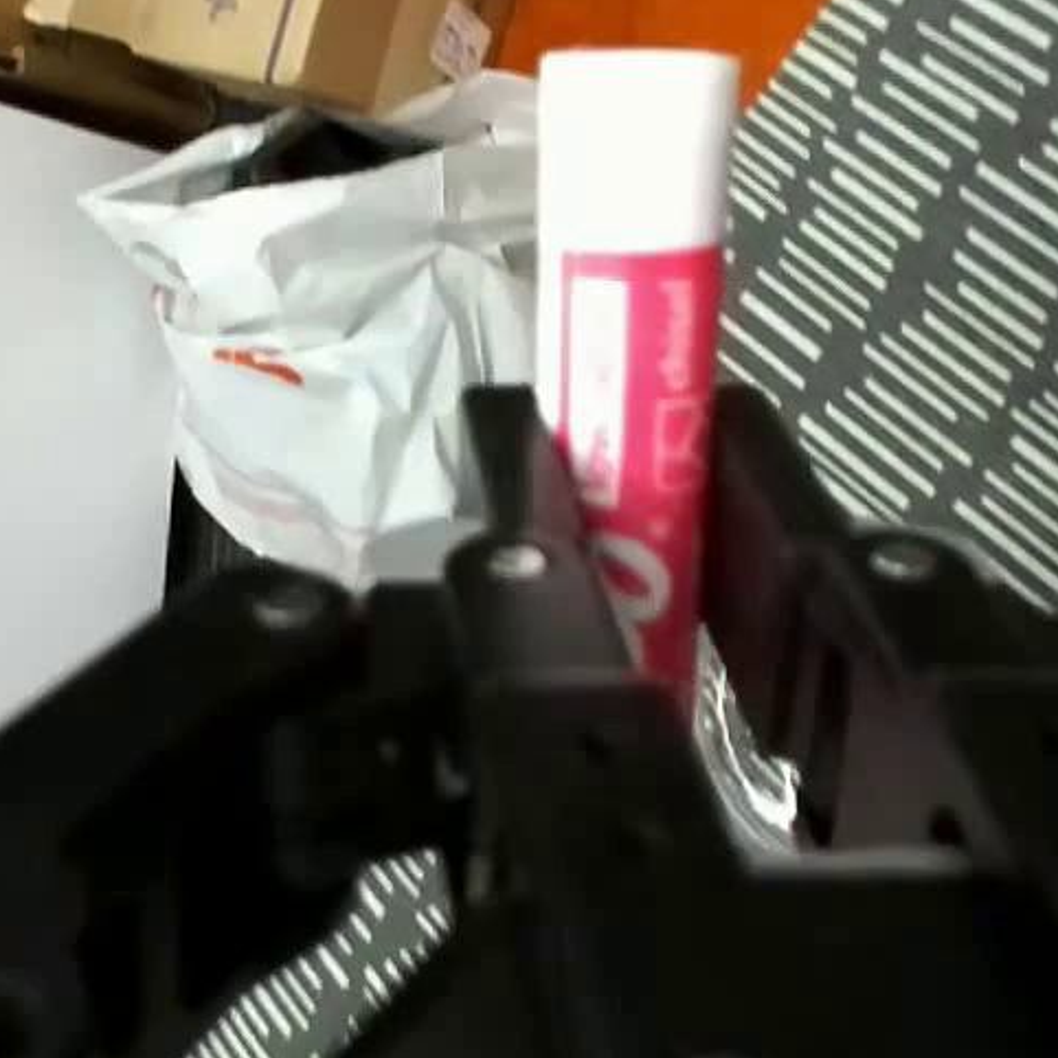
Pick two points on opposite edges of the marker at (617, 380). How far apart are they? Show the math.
Actual size ≈ 1.6 cm
Edges: (535, 380), (711, 382)
Size in the image = √((711 − 535)² + (382 − 380)²) = 176 px
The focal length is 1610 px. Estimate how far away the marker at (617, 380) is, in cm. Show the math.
Depth = focal length × actual size / size in the image = 1610 × 1.6 / 176 = 14.6 cm
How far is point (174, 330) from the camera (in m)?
0.981
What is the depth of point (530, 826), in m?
0.090
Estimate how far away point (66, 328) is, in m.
1.036
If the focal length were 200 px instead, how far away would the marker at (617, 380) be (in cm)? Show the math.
Depth = focal length × actual size / size in the image = 200 × 1.6 / 176 = 1.8 cm
